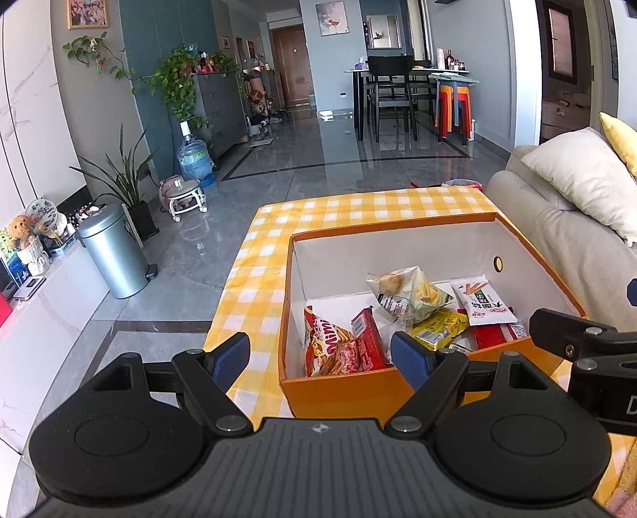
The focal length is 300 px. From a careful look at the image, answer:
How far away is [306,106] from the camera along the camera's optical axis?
15.963 ft

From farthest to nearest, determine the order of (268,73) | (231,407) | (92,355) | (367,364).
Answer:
(268,73) > (92,355) > (367,364) > (231,407)

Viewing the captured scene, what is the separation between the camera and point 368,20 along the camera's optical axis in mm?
3492

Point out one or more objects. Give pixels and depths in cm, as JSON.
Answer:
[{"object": "yellow checked tabletop", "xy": [271, 247], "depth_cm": 57.3}, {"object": "orange box", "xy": [337, 388], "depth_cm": 21.1}, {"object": "red Mimi bag", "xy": [325, 344], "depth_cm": 29.4}]

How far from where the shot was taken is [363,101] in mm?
2823

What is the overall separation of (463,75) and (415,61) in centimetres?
71.2

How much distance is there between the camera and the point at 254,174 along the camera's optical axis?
232.2 cm

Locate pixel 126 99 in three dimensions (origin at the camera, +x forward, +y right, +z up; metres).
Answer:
(1.592, -1.424, 1.228)

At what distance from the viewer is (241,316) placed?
429 mm

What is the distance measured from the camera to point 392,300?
0.360 meters

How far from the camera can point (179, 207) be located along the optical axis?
6.028 feet

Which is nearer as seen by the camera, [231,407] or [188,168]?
[231,407]

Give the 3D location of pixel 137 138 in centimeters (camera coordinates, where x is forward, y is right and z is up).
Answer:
(178.4, -137.7, 96.1)

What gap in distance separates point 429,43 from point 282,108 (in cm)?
295.8

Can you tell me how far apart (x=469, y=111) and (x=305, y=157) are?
1591 millimetres

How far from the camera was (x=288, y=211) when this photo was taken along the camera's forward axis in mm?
690

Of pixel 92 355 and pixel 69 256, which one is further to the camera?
pixel 69 256

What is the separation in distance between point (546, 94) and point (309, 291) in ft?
12.180
